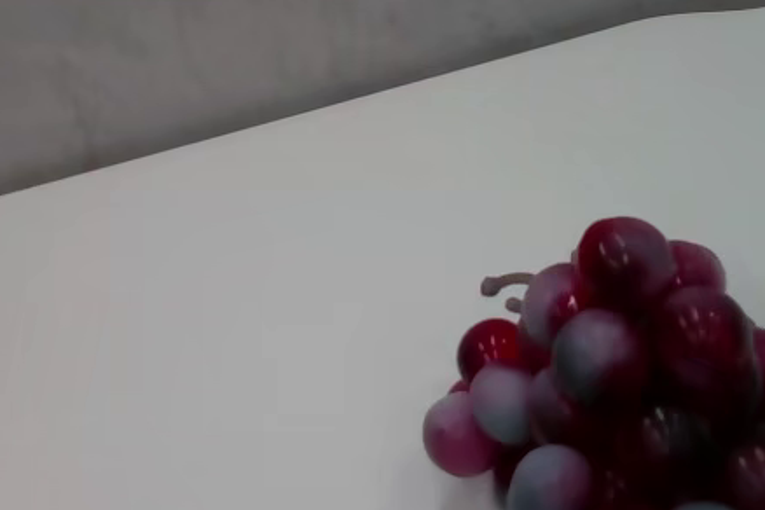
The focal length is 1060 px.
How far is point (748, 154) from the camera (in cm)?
35.1
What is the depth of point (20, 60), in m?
0.442
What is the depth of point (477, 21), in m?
0.462
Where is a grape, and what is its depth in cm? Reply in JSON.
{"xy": [458, 446], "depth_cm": 24.4}
